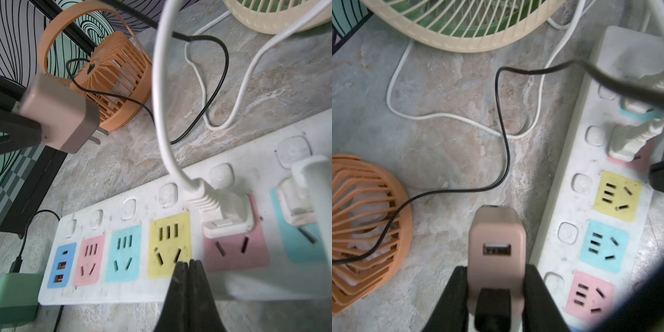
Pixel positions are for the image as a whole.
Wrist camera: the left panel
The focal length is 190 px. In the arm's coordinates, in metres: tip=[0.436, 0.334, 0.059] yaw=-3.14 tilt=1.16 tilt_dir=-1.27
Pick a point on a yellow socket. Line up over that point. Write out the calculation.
Yellow socket: pixel (168, 244)
Going straight down, the gripper lands at: (201, 273)
Error right in the picture ≈ -0.022 m
Error up in the picture ≈ 0.017 m
Picture right, in the arm's axes = (cos(yaw), sin(yaw)) = (cos(-3.14), sin(-3.14)) = (-1.000, -0.002)
Picture up, in the arm's axes = (-sin(yaw), cos(yaw)) = (0.002, -1.000)
Move = error right × picture right + error up × picture up = -0.022 × (-1.000, -0.002) + 0.017 × (0.002, -1.000) = (0.022, -0.017) m
Target = tip + move = (0.436, 0.334) + (0.022, -0.017) = (0.458, 0.317) m
Distance to move = √(0.022² + (-0.017)²) = 0.028 m
Lined up before the move (within 0.02 m)? 0.028 ≥ 0.02, so no
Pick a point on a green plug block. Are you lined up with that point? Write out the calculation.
Green plug block: pixel (9, 298)
Going straight down, the gripper lands at: (201, 273)
Error right in the picture ≈ -0.241 m
Error up in the picture ≈ -0.012 m
Picture right, in the arm's axes = (cos(yaw), sin(yaw)) = (cos(-3.14), sin(-3.14)) = (-1.000, -0.002)
Picture up, in the arm's axes = (-sin(yaw), cos(yaw)) = (0.002, -1.000)
Move = error right × picture right + error up × picture up = -0.241 × (-1.000, -0.002) + (-0.012) × (0.002, -1.000) = (0.241, 0.012) m
Target = tip + move = (0.436, 0.334) + (0.241, 0.012) = (0.677, 0.346) m
Distance to move = √(0.241² + 0.012²) = 0.241 m
Lined up (within 0.02 m)? 0.241 ≥ 0.02, so no
